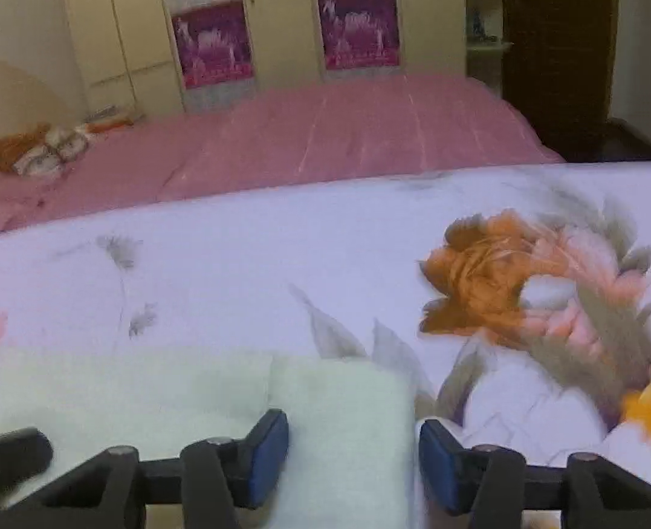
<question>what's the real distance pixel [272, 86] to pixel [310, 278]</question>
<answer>around 220.3 cm</answer>
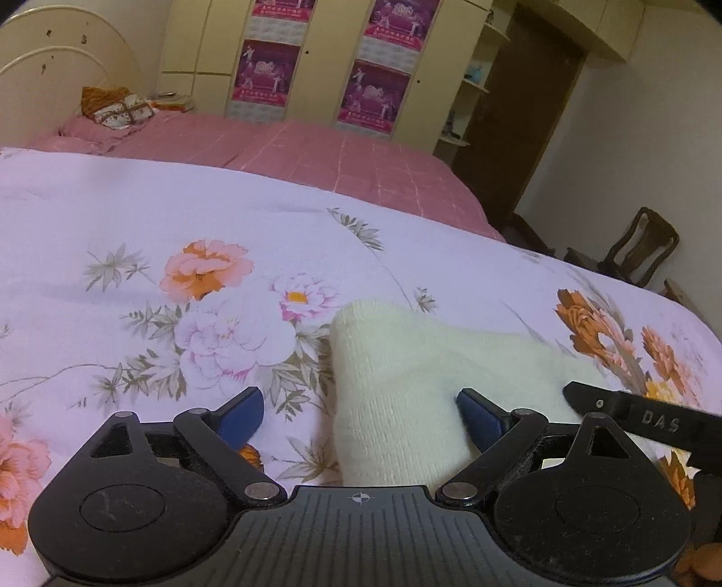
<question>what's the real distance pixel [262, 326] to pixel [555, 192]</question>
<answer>around 323.6 cm</answer>
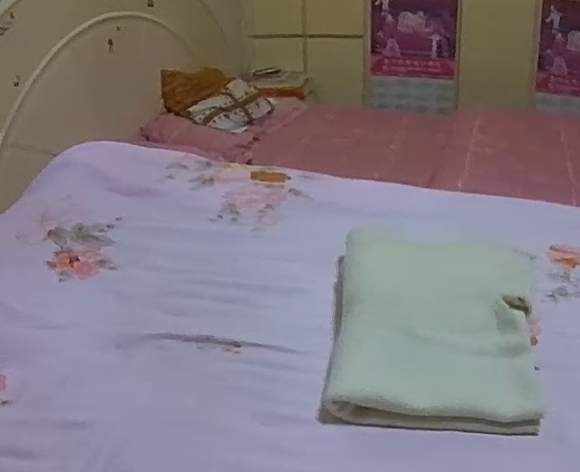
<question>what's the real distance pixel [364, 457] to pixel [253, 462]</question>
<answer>around 8.3 cm</answer>
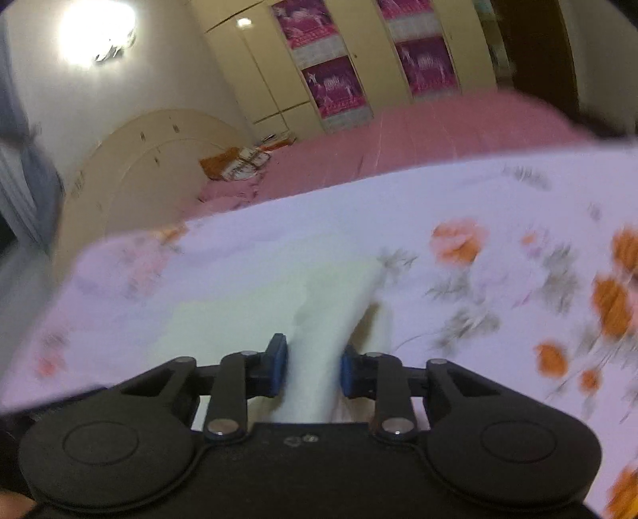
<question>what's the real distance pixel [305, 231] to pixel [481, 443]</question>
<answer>around 30.4 cm</answer>
